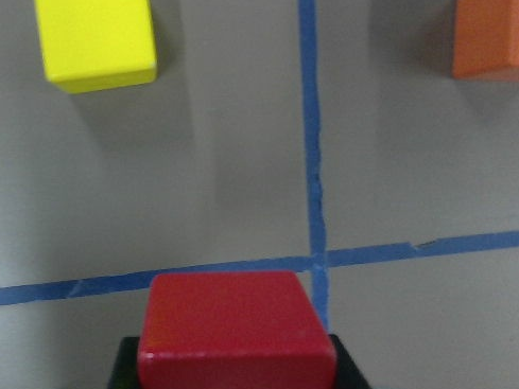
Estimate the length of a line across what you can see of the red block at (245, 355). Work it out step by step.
Actual size: about 4.9 cm
Edge pixels: (139, 355), (334, 355)
Apparent size = 334 - 139 = 195 px
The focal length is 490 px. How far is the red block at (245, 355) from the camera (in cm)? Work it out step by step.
Distance = focal length * actual size / apparent size = 490 * 4.9 / 195 = 12.3 cm
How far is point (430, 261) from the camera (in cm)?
28.7
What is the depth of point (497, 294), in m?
0.29
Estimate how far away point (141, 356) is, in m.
0.12
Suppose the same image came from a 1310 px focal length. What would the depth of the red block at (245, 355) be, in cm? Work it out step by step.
Distance = focal length * actual size / apparent size = 1310 * 4.9 / 195 = 32.9 cm
